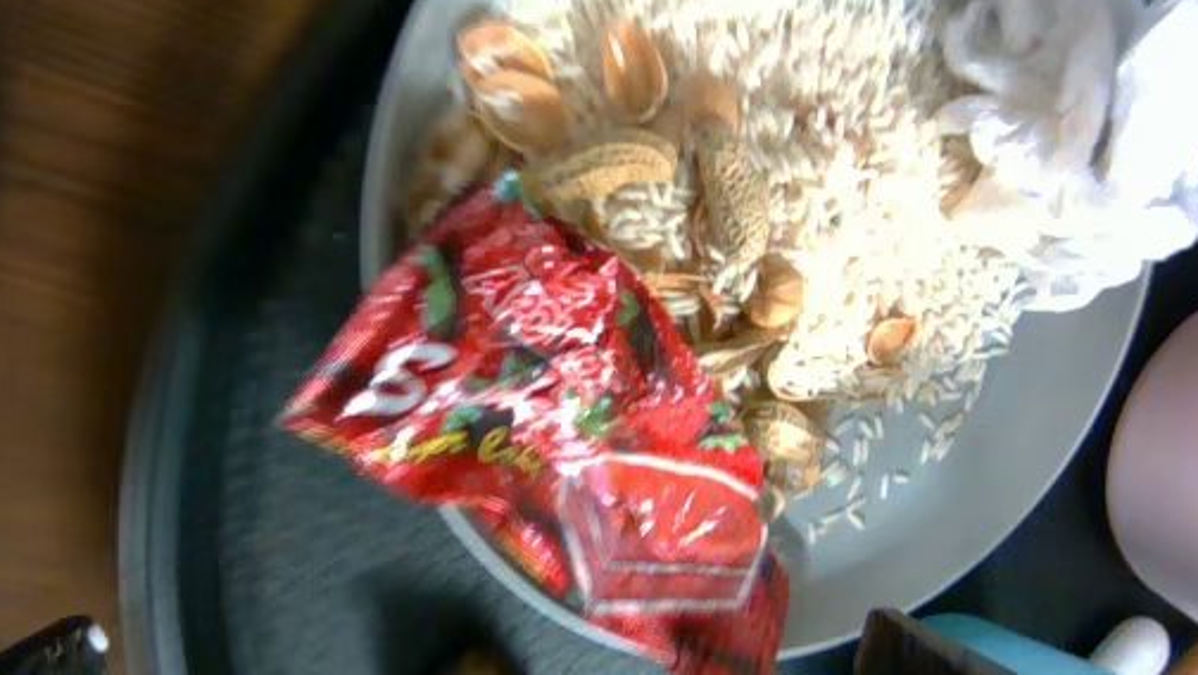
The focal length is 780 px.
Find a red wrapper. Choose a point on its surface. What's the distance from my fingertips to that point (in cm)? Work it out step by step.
Where the fingertips would meet: pixel (478, 654), depth ~ 9.5 cm
Red wrapper: pixel (509, 393), depth ~ 13.5 cm
Forward = object depth - fingertip depth = 13.5 - 9.5 = 4.0 cm
Right of the fingertips ~ 0.5 cm
Down from the fingertips ~ -3.2 cm
Straight-line distance = sqrt(forward**2 + right**2 + down**2) = sqrt(4.0**2 + 0.5**2 + (-3.2)**2) = 5.1 cm
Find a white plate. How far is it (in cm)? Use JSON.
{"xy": [951, 512], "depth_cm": 19.5}
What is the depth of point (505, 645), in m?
0.185
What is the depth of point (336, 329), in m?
0.161
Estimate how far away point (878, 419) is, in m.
0.193
